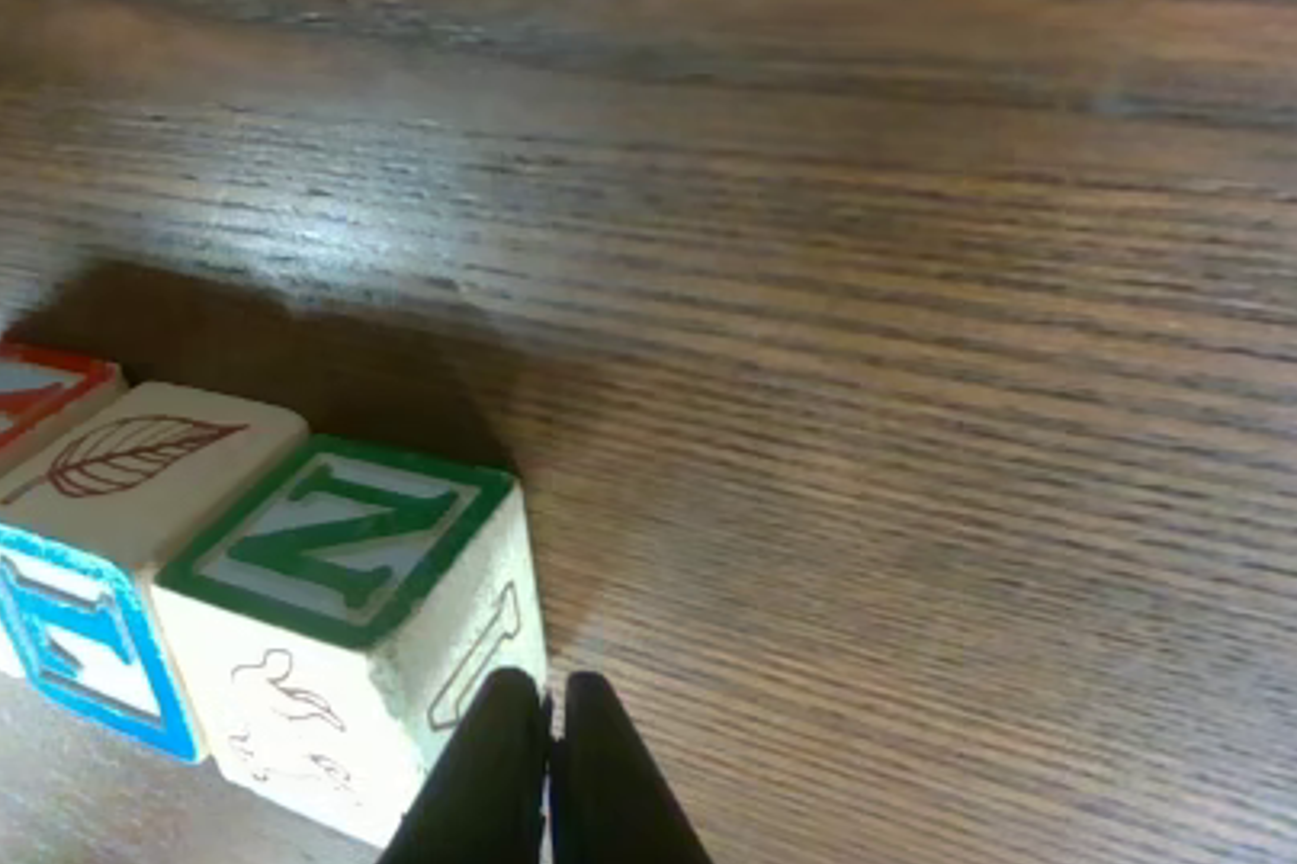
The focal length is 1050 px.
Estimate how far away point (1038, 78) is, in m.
0.075
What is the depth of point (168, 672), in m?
0.109
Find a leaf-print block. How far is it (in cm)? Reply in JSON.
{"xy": [78, 525], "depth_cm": 11.1}
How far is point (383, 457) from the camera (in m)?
0.119
